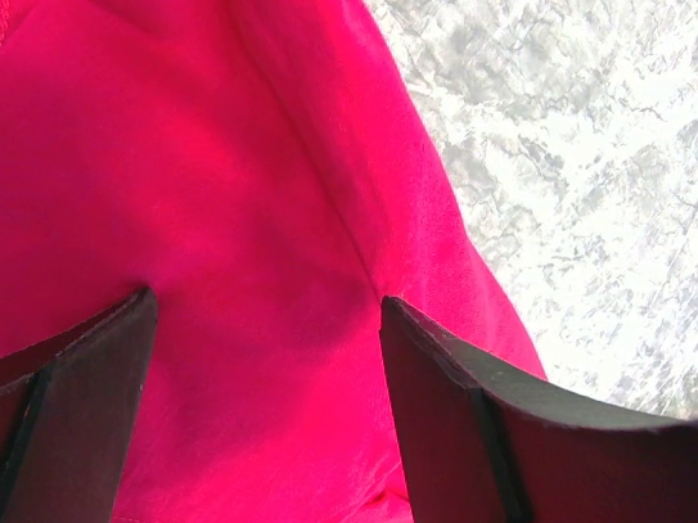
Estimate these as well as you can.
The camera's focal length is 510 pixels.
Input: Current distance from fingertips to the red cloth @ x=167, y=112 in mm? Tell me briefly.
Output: My estimate: 61 millimeters.
